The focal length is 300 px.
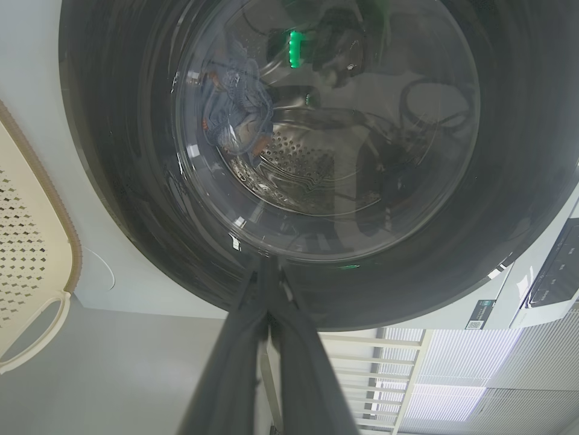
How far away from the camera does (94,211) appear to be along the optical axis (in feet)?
1.286

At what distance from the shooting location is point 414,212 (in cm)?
35.6

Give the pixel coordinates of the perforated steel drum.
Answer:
[292,165]

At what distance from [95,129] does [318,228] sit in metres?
0.282

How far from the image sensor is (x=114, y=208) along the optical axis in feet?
1.135

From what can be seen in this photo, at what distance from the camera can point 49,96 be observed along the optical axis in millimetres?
318

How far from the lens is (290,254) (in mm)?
386

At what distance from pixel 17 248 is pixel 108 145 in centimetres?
21.6

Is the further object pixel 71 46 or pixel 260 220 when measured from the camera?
pixel 260 220

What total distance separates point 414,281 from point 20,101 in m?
0.513

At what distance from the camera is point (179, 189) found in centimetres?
34.6

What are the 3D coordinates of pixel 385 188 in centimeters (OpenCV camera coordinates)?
(12.0, -3.6, 37.4)

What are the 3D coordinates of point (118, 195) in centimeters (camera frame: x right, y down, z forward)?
(-20.3, -2.6, 34.1)

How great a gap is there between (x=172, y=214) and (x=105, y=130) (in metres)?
0.114

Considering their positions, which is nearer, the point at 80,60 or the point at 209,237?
the point at 80,60

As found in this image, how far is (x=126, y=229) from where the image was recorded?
36.2cm

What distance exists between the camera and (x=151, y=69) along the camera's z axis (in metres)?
0.282
